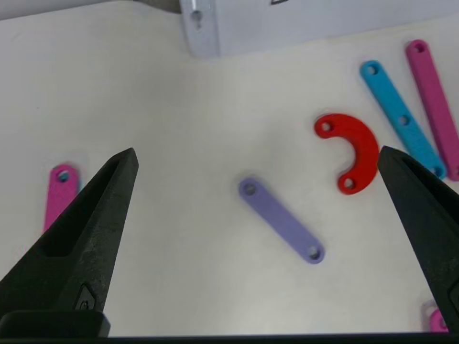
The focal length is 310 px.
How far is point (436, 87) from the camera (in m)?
0.269
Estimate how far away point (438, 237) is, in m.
0.085
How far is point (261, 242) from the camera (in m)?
0.247
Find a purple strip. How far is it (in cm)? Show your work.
Location: (281, 220)
Endpoints: (242, 181), (321, 260)
Size in the image = √((321 - 242)² + (260 - 181)²) = 112 px
Actual size ≈ 8.8 cm
Distance from the camera = focal length · actual size / size in the image = 310 · 8.8 / 112 = 24.4 cm
